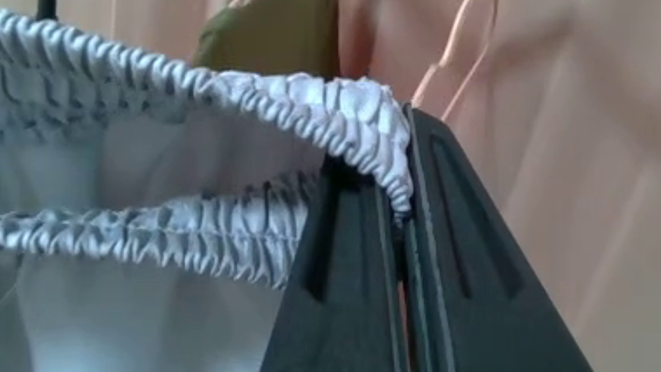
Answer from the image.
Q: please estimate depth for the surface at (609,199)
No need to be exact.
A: 0.53 m
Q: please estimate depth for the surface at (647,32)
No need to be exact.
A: 0.46 m
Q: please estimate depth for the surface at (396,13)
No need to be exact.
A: 0.54 m
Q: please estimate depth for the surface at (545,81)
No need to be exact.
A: 0.52 m
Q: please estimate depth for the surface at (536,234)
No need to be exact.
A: 0.58 m
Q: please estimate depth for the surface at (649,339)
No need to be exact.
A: 0.57 m
